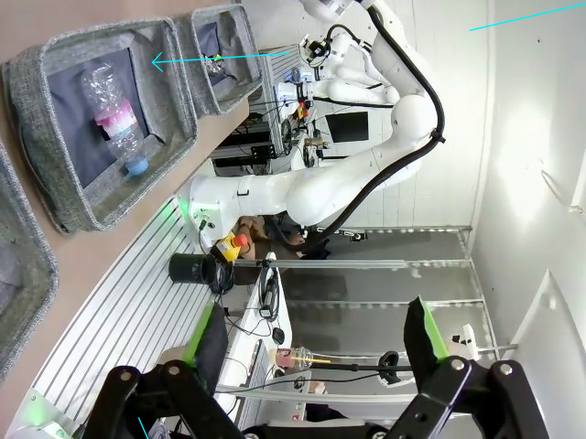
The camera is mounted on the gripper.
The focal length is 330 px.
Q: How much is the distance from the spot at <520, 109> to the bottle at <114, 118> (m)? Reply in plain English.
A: About 3.00 meters, straight-line.
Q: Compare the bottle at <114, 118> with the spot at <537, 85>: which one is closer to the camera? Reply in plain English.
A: The bottle at <114, 118> is nearer the lens.
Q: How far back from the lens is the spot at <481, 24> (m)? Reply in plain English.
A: Around 2.48 meters.
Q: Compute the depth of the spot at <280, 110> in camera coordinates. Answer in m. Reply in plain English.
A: Roughly 1.87 meters from the viewpoint.
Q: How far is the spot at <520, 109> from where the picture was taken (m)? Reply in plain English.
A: Roughly 2.27 meters from the viewpoint.
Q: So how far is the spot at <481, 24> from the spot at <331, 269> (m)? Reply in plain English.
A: roughly 3.15 meters
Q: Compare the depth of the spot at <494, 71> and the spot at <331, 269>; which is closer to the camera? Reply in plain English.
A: The closer one is the spot at <494, 71>.
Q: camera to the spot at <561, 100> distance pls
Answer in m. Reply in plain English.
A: 1.62 meters.
